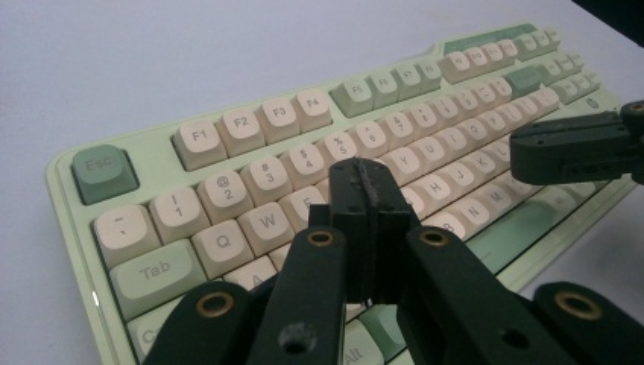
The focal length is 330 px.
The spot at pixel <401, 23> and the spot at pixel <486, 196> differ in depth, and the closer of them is the spot at pixel <486, 196>.
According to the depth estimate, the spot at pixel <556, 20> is 390mm from the camera.
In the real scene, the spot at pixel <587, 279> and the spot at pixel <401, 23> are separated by 246mm, point to point.
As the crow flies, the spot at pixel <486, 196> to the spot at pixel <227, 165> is 126mm.
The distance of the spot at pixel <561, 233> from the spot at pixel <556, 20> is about 347mm.
